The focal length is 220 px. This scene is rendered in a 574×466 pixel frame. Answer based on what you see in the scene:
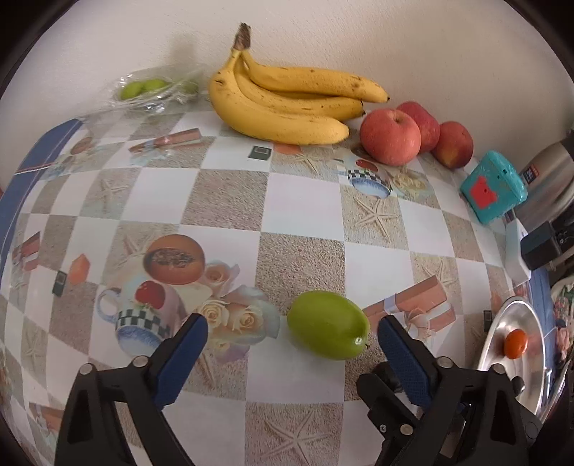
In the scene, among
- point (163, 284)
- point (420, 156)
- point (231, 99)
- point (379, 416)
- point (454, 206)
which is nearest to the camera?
point (379, 416)

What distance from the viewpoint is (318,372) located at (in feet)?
0.43

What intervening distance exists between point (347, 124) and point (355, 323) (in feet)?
0.85

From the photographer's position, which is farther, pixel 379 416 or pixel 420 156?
pixel 420 156

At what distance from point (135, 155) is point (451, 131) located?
422 mm

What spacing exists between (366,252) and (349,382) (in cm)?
10.3

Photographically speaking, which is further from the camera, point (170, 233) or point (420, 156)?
point (420, 156)

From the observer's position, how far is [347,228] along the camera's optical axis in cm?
17.9

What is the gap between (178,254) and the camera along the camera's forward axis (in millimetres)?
151

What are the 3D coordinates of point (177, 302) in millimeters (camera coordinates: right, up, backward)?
(-79, -35, -137)

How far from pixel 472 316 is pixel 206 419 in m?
0.25

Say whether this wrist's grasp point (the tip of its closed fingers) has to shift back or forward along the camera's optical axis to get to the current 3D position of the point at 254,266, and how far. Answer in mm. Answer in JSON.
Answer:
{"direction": "forward", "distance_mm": 25}

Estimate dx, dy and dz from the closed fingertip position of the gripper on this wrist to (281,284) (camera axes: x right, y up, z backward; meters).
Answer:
(-0.006, 0.013, -0.023)

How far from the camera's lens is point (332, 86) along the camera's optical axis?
8.03 inches

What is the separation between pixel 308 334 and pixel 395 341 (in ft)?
0.16

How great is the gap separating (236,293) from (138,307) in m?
0.08

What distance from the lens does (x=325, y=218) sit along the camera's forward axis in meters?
0.18

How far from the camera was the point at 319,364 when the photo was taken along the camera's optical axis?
0.13 metres

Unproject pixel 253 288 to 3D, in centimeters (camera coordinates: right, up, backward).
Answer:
(-2.6, -2.5, -15.0)

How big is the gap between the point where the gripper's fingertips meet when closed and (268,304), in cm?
2.2

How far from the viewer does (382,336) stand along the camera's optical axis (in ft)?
0.33

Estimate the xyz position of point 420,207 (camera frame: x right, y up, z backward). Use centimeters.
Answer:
(14.2, 4.9, -20.8)

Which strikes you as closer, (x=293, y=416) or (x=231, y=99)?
(x=293, y=416)

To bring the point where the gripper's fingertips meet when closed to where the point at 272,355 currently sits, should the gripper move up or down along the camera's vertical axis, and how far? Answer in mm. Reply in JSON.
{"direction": "down", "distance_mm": 32}

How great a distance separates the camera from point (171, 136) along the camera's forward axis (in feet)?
0.68

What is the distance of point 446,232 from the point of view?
0.20 meters

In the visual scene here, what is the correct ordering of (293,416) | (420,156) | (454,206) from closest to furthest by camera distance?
(293,416)
(454,206)
(420,156)
